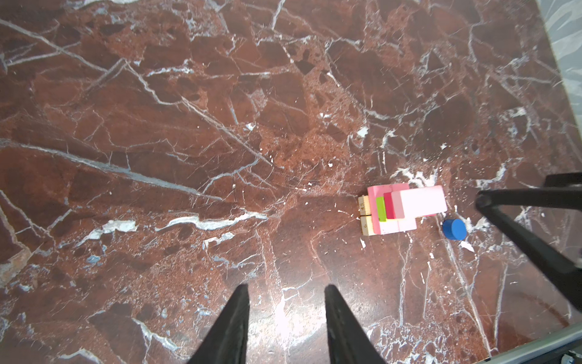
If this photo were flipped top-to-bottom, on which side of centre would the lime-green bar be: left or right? right
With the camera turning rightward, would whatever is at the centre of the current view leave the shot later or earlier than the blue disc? earlier
